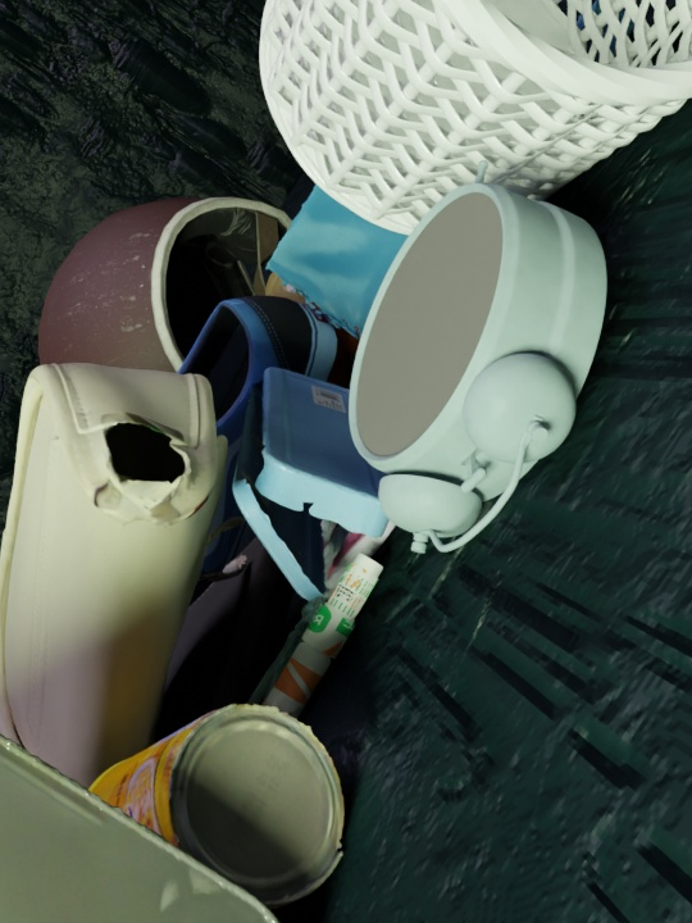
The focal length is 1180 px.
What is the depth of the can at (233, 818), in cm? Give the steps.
Edge pixels: (115, 763), (315, 890)
Physical span ≈ 8.5 cm
Apparent span = √((315 − 115)² + (890 − 763)²) = 237 px
Distance = focal length × physical span ÷ apparent span = 1180 × 8.5 ÷ 237 = 42.3 cm
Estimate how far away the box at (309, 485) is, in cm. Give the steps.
Edge pixels: (252, 398), (325, 589)
Physical span ≈ 10.0 cm
Apparent span = √((325 − 252)² + (589 − 398)²) = 204 px
Distance = focal length × physical span ÷ apparent span = 1180 × 10.0 ÷ 204 = 57.8 cm
